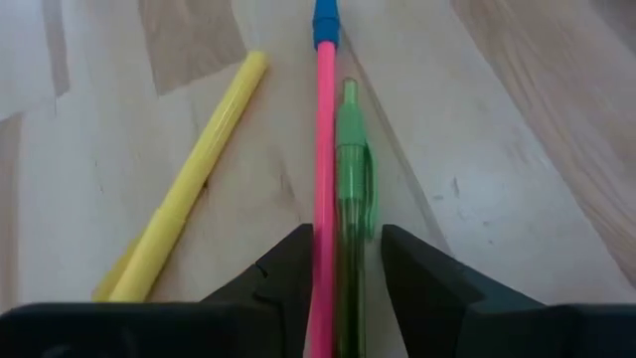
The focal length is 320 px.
The range from the camera to the yellow highlighter seen at (x=189, y=188) is 12.7 cm.
Of the green pen seen at (x=352, y=188) and pixel (x=155, y=47), the shallower in depth is the green pen seen at (x=352, y=188).
When the pink pen seen at (x=323, y=169) and pixel (x=302, y=28) are compared by distance to the camera, the closer is the pink pen seen at (x=323, y=169).
Pixel (x=95, y=268) lies at roughly 13.1 cm from the camera.
The distance from the yellow highlighter seen at (x=189, y=188) to pixel (x=302, y=28) is 8.5 cm.
From the lens, pixel (x=363, y=118) is about 12.7 cm away.
Between pixel (x=95, y=268) and the green pen seen at (x=352, y=188), the distance is 10.9 cm.
Going straight from the pink pen seen at (x=323, y=169) to pixel (x=524, y=48) covers 9.1 cm.
